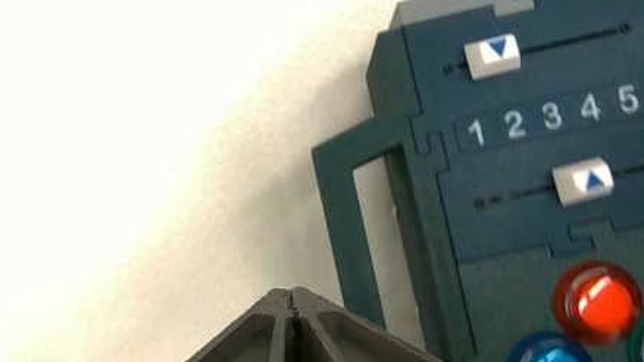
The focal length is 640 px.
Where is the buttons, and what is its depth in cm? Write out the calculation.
Pixel: (600, 302)
Endpoints: (553, 303), (643, 303)
Span in pixels = 643 − 553 = 90 px
Actual span ≈ 3.4 cm
Depth = focal length × actual span ÷ span in pixels = 640 × 3.4 ÷ 90 = 24.2 cm
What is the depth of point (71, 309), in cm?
36.8
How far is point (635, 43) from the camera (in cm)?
25.4
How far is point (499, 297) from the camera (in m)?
0.259
